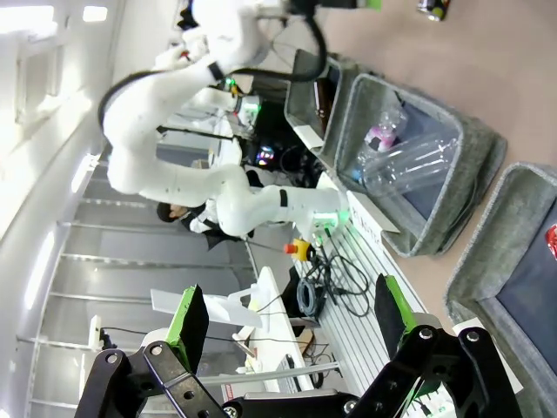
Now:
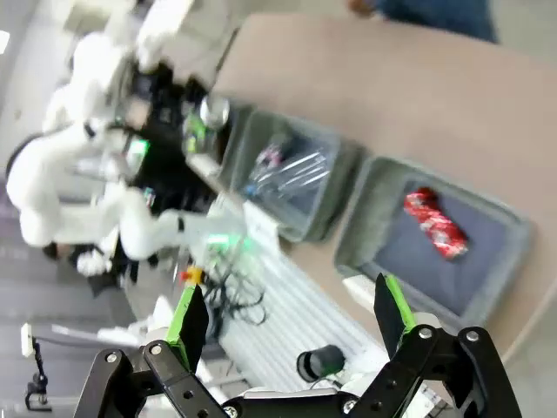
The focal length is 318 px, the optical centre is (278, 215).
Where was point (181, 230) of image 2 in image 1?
[284, 204]
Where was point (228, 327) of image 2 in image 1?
[329, 311]
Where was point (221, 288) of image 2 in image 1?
[325, 269]
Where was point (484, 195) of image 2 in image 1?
out of view
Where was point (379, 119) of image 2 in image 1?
[519, 98]
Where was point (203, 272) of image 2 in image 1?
[309, 247]
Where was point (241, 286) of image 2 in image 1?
[346, 271]
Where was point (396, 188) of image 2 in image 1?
[535, 207]
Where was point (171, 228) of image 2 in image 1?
[273, 203]
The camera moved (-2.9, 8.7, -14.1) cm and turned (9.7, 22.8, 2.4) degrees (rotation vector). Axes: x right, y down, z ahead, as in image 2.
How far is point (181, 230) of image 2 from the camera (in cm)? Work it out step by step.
Match in image 1: (284, 204)
Lens distortion: small
Without the rotation = (284, 204) rotated by (-9.7, -22.8, -2.4) degrees = (151, 263)
Disparity in y = 263 - 230 = 33 px
Pixels from centre = 263 - 215 = 48 px
Depth = (focal length * move down - pixels from centre * move ahead) / disparity = (318 * 8.7 - 48 * (-14.1)) / 33 = (2766.6 - (-676.8)) / 33 = 3443.4 / 33 = 104.3 cm
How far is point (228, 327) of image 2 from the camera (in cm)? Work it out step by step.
Match in image 1: (329, 311)
Lens distortion: too large to triangulate
Depth ≈ 108.1 cm
